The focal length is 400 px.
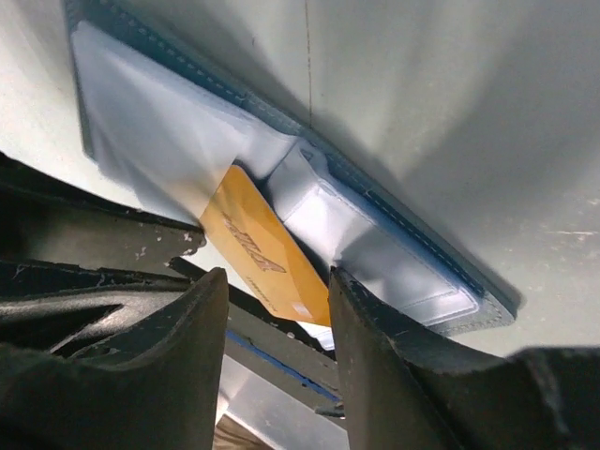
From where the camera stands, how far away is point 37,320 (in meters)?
0.126

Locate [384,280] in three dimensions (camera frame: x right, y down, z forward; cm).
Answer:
(2.7, 1.8, 13.3)

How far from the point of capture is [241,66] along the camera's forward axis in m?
0.109

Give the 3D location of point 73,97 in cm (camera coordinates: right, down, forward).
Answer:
(-10.2, -5.8, 17.6)

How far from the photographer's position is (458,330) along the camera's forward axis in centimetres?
14.0

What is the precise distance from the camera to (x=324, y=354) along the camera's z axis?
0.229m

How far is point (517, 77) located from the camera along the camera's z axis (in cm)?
7.5

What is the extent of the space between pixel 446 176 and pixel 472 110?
1.9 centimetres

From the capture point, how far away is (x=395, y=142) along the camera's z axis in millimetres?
100

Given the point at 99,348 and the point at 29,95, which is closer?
the point at 99,348

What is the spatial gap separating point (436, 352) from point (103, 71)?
0.115 metres

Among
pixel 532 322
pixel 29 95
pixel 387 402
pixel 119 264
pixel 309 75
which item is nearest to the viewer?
pixel 387 402

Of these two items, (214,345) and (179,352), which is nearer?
(179,352)

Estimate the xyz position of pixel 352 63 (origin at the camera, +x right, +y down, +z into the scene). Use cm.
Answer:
(1.1, -3.6, 9.1)

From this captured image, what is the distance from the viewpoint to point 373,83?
0.092 m

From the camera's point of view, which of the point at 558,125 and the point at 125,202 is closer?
the point at 558,125

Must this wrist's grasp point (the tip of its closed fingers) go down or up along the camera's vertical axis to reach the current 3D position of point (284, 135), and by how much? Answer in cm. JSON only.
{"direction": "up", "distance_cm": 4.3}

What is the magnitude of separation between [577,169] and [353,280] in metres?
0.065

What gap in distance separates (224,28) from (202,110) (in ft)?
0.073

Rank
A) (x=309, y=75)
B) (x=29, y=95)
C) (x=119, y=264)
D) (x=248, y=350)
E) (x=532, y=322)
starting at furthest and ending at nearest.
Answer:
(x=248, y=350) → (x=29, y=95) → (x=119, y=264) → (x=532, y=322) → (x=309, y=75)

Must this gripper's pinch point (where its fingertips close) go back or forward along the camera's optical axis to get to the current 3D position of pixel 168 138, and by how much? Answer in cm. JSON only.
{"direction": "back", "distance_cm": 1.9}

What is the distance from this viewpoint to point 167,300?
0.145m

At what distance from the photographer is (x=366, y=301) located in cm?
10.6

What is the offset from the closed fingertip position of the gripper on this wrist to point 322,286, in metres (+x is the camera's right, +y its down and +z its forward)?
(0.016, 0.005, 0.001)

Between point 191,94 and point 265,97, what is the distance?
2.1 centimetres

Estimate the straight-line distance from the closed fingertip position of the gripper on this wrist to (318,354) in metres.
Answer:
0.105

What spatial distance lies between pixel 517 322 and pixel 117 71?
0.455 ft
